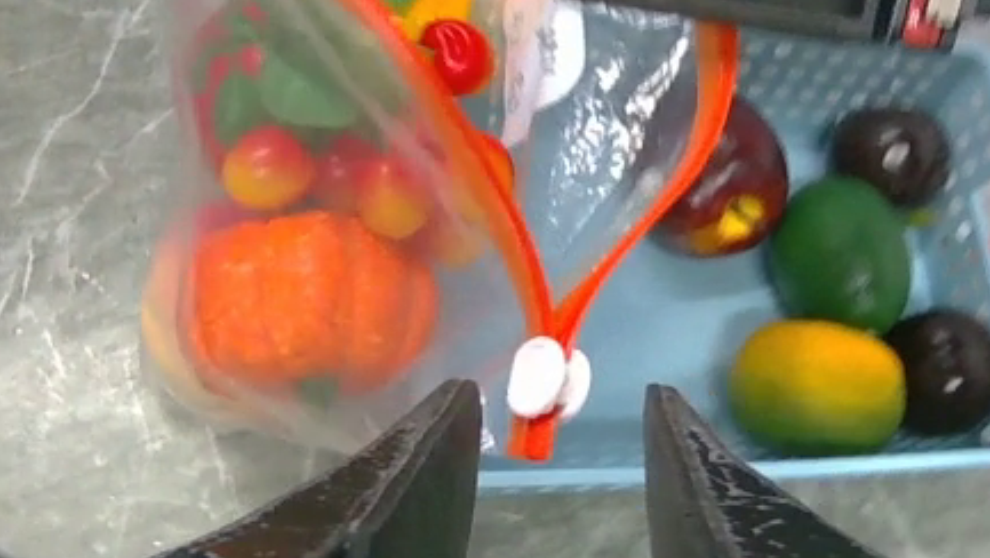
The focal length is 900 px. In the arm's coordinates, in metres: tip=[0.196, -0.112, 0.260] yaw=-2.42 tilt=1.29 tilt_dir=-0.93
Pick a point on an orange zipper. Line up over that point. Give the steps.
Orange zipper: at (719, 44)
Going straight down, the gripper lands at: (542, 462)
Error right in the picture ≈ 0.040 m
Error up in the picture ≈ 0.110 m
Picture right, in the arm's axes = (cos(yaw), sin(yaw)) = (cos(-2.42), sin(-2.42)) = (-0.751, -0.661)
Picture up, in the arm's axes = (-sin(yaw), cos(yaw)) = (0.661, -0.751)
Move = error right * picture right + error up * picture up = 0.040 * (-0.751, -0.661) + 0.110 * (0.661, -0.751) = (0.043, -0.109) m
Target = tip + move = (0.196, -0.112) + (0.043, -0.109) = (0.239, -0.221) m
Length of the move = sqrt(0.043^2 + (-0.109)^2) = 0.117 m
Lined up to begin with (within 0.02 m)? 0.117 >= 0.02, so no
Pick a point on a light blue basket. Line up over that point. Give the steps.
Light blue basket: at (673, 319)
Going straight down, the gripper lands at: (542, 462)
Error right in the picture ≈ 0.105 m
Error up in the picture ≈ 0.119 m
Picture right, in the arm's axes = (cos(yaw), sin(yaw)) = (cos(-2.42), sin(-2.42)) = (-0.751, -0.661)
Picture up, in the arm's axes = (-sin(yaw), cos(yaw)) = (0.661, -0.751)
Move = error right * picture right + error up * picture up = 0.105 * (-0.751, -0.661) + 0.119 * (0.661, -0.751) = (0.000, -0.159) m
Target = tip + move = (0.196, -0.112) + (0.000, -0.159) = (0.196, -0.271) m
Length of the move = sqrt(0.000^2 + (-0.159)^2) = 0.159 m
Lined up to begin with (within 0.02 m)? 0.159 >= 0.02, so no
